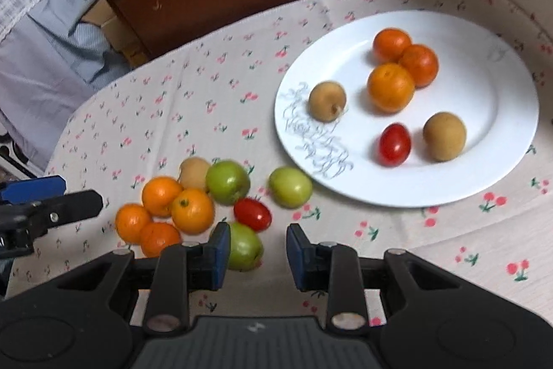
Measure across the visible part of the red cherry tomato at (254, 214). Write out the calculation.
True span ≈ 2.7 cm
Edges: (234, 204), (270, 223)
Span in the image = √((270 - 234)² + (223 - 204)²) = 41 px
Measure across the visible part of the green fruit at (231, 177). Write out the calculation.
True span ≈ 2.9 cm
Edges: (210, 193), (245, 169)
Span in the image = √((245 - 210)² + (193 - 169)²) = 42 px
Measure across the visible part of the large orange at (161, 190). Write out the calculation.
True span ≈ 3.1 cm
Edges: (150, 213), (169, 177)
Span in the image = √((169 - 150)² + (213 - 177)²) = 41 px
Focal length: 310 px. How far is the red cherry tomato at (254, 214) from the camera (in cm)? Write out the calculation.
Distance from the camera = focal length · true span / span in the image = 310 · 2.7 / 41 = 20.4 cm
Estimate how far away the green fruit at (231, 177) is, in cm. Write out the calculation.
Distance from the camera = focal length · true span / span in the image = 310 · 2.9 / 42 = 21.4 cm
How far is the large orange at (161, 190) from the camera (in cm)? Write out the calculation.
Distance from the camera = focal length · true span / span in the image = 310 · 3.1 / 41 = 23.4 cm
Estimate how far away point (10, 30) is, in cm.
46.5
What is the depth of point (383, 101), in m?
0.199
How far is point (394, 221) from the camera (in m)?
0.166
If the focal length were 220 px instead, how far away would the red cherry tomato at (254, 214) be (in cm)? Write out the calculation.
Distance from the camera = focal length · true span / span in the image = 220 · 2.7 / 41 = 14.5 cm
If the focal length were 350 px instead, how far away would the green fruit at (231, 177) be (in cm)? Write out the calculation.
Distance from the camera = focal length · true span / span in the image = 350 · 2.9 / 42 = 24.2 cm
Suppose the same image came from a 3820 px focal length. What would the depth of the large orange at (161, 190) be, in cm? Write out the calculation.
Distance from the camera = focal length · true span / span in the image = 3820 · 3.1 / 41 = 288.8 cm
